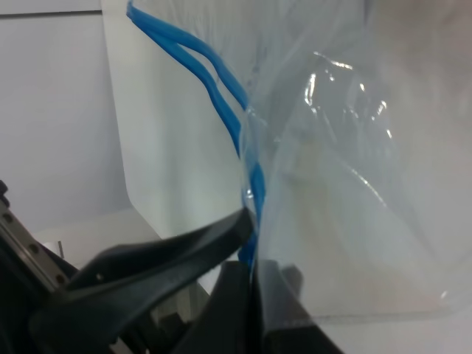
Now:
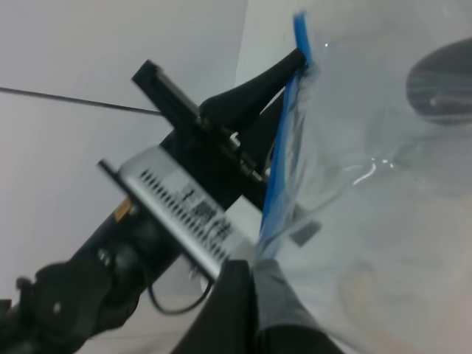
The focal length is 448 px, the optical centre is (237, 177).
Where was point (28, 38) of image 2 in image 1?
out of view
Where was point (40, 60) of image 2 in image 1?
out of view
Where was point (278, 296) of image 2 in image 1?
on the gripper
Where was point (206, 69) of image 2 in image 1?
out of view
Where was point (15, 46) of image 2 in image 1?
out of view
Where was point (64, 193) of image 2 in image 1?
out of view
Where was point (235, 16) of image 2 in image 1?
out of view
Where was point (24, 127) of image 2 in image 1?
out of view
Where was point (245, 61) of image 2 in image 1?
out of view
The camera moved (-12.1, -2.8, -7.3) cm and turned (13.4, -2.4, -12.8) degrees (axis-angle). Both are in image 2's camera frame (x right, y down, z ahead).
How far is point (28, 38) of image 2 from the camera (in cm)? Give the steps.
Same point in image 1: out of view, so can't triangulate
Estimated depth: about 72.1 cm
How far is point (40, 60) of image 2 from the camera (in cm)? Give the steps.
Same point in image 1: out of view, so can't triangulate
Estimated depth: about 74.0 cm
